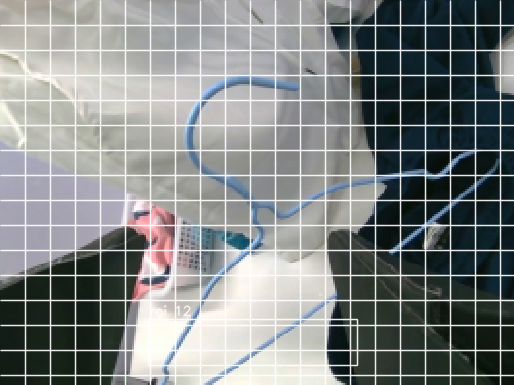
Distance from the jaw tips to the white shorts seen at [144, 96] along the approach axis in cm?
16.1

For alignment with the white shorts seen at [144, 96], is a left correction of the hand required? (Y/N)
Y

